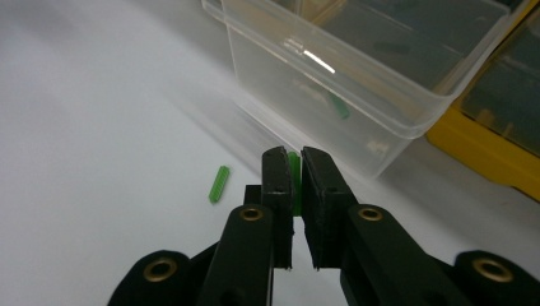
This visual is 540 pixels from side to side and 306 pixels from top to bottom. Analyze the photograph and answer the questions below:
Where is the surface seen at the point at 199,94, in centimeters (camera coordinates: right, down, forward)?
(-5.6, -4.6, 22.1)

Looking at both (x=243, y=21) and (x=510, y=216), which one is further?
(x=510, y=216)

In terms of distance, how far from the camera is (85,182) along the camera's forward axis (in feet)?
0.61

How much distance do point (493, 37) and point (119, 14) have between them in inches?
11.74

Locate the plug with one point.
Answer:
[294,174]

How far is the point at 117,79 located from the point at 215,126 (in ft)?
0.32

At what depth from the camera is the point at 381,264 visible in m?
0.05

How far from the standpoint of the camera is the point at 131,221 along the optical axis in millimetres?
175

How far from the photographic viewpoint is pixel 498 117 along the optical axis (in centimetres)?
16.9

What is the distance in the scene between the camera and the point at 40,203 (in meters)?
0.18

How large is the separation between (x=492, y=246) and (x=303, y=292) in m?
0.12

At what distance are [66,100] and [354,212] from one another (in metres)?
0.24

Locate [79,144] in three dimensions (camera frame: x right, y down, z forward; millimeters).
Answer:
(-139, -6, 201)

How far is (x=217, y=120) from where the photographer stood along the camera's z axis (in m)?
0.21

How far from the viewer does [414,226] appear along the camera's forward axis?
17.3 centimetres

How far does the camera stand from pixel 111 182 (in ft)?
0.61

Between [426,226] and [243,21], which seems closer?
[243,21]

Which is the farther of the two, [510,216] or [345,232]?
[510,216]
